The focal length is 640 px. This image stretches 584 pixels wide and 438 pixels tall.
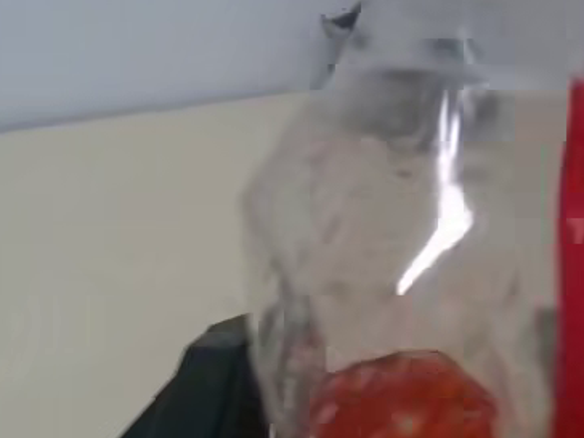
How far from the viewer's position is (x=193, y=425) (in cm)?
6.6

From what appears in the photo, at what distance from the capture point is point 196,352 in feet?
0.253

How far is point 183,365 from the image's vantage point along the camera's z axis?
7.6 centimetres

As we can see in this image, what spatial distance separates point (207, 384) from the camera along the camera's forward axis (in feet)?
0.234

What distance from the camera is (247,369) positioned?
72 mm
